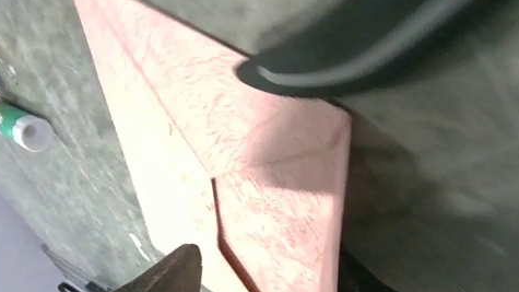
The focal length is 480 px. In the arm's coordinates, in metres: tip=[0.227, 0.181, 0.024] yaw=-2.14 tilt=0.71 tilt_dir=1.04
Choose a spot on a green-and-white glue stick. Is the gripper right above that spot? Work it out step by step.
Green-and-white glue stick: at (20, 126)
Going straight down, the gripper lands at: (293, 225)
Error right in the picture ≈ -0.189 m
Error up in the picture ≈ -0.058 m, ignoring height (the point only appears above the landing spot because of the viewpoint)
Picture right, in the arm's axes = (cos(yaw), sin(yaw)) = (cos(-2.14), sin(-2.14)) = (-0.539, -0.842)
Picture up, in the arm's axes = (-sin(yaw), cos(yaw)) = (0.842, -0.539)
Move = error right × picture right + error up × picture up = -0.189 × (-0.539, -0.842) + (-0.058) × (0.842, -0.539) = (0.053, 0.190) m
Target = tip + move = (0.227, 0.181) + (0.053, 0.190) = (0.280, 0.371) m
Distance to move = √(0.053² + 0.190²) = 0.197 m
Lined up (within 0.02 m)? 0.197 ≥ 0.02, so no
